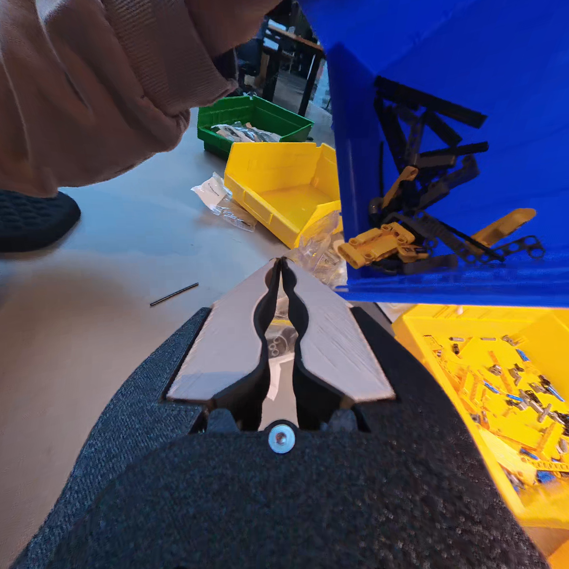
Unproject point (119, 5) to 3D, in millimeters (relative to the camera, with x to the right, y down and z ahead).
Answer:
(-99, -167, 143)

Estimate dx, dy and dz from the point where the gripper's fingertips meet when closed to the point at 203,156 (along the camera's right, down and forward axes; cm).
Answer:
(-20.0, -29.9, 43.5)

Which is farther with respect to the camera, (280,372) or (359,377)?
(280,372)

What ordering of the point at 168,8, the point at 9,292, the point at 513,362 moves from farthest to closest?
the point at 513,362 → the point at 9,292 → the point at 168,8

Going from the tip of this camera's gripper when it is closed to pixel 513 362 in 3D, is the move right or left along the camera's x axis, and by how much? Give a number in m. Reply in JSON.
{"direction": "right", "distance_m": 0.378}

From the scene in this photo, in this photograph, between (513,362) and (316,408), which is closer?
(316,408)

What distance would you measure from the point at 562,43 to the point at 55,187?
15.33 inches

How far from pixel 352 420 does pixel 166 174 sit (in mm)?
564

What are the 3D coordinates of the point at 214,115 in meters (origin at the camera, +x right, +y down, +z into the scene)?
(-0.178, -0.429, 0.605)

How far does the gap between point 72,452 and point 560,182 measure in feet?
1.27

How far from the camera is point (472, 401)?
0.30 metres

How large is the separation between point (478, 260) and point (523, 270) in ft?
0.11

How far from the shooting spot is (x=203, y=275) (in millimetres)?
339

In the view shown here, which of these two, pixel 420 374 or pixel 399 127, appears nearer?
pixel 420 374

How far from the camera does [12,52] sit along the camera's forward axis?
5.66 inches

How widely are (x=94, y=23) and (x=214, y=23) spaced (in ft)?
0.23

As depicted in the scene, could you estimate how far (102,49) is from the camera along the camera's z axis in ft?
0.49

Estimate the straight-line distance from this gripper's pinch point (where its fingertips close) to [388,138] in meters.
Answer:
0.16

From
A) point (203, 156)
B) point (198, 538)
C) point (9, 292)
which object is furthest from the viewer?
point (203, 156)

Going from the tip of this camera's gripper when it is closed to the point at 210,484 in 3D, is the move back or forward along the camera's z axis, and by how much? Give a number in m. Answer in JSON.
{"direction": "back", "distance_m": 0.108}

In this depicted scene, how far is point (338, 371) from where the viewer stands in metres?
0.07

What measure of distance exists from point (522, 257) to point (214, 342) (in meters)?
0.19

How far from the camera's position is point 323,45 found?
0.632 ft

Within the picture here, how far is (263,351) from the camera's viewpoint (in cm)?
7.6

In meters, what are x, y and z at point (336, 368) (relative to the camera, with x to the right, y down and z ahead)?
(0.015, 0.025, 0.072)

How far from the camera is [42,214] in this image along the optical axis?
30.5cm

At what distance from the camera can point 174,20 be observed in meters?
0.14
